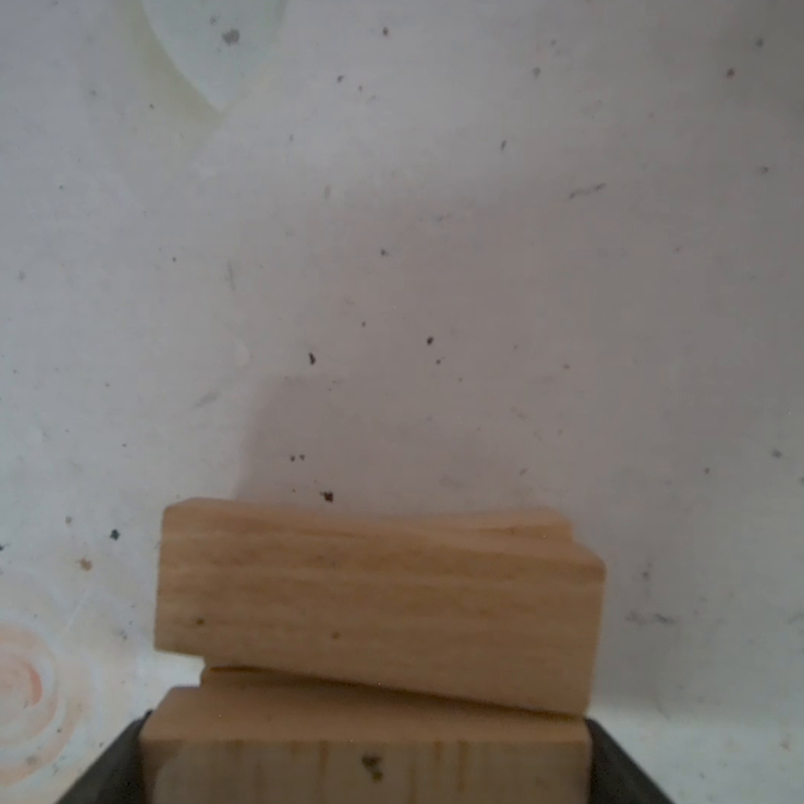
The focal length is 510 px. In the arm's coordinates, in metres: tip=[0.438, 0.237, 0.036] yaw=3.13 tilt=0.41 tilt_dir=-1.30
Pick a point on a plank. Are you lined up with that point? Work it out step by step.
Plank: pixel (365, 802)
Going straight down, the gripper lands at: (360, 748)
Gap right in the image: about 0.002 m
Gap up in the image: about -0.001 m
Image right, in the arm's axes = (cos(yaw), sin(yaw)) = (cos(3.13), sin(3.13)) = (-1.000, 0.012)
Image up, in the arm's axes = (-sin(yaw), cos(yaw)) = (-0.012, -1.000)
Move = gap right * image right + gap up * image up = 0.002 * (-1.000, 0.012) + (-0.001) * (-0.012, -1.000) = (-0.002, 0.001) m
New position = tip + move = (0.438, 0.237) + (-0.002, 0.001) = (0.436, 0.238) m
Length of the move = sqrt((-0.002)^2 + 0.001^2) = 0.002 m
Lined up (within 0.02 m)? 0.002 < 0.02, so yes
